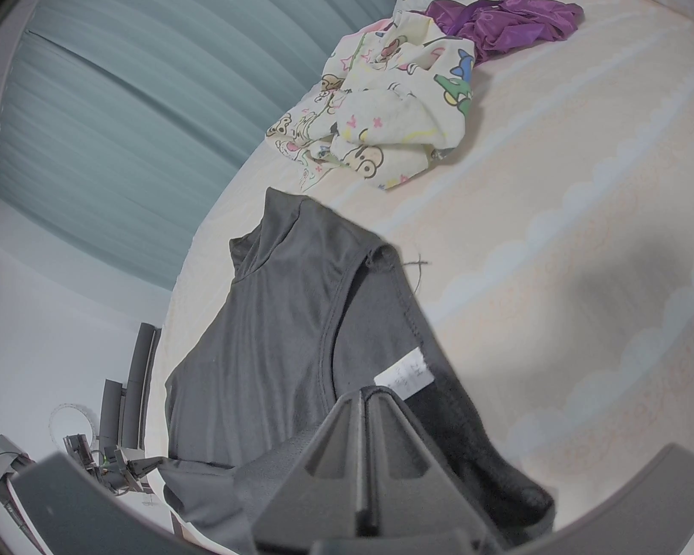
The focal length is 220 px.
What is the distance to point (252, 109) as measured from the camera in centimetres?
108.7

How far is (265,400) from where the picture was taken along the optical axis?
0.574 ft

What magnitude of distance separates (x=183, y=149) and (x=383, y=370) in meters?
1.77

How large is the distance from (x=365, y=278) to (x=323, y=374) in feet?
0.24

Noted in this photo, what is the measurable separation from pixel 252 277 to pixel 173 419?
39.0 cm

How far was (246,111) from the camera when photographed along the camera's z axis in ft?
3.56

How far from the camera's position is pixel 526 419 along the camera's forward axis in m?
0.07

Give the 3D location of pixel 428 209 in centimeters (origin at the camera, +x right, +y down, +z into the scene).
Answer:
(5.7, -4.8, 14.5)

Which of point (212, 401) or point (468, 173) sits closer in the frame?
point (468, 173)

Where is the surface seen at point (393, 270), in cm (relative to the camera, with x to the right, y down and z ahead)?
(3.1, -0.4, 14.2)

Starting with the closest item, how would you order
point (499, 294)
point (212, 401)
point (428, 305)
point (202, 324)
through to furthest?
point (499, 294), point (428, 305), point (212, 401), point (202, 324)

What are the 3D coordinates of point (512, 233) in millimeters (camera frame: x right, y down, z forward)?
(89, -24, 101)

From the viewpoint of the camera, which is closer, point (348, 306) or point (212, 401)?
point (348, 306)

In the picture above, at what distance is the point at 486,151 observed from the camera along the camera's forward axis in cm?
12.7

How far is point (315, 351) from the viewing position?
15.7 centimetres

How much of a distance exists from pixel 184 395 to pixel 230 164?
1.48 meters

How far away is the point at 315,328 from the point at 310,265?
5.5cm

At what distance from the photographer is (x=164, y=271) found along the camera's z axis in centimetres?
191.0

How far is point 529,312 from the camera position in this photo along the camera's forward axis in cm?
8.3

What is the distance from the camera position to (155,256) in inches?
68.35

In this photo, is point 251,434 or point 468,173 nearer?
point 468,173

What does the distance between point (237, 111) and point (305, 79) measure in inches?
17.72

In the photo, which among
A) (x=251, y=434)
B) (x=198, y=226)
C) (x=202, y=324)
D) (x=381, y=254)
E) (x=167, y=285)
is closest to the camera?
(x=381, y=254)
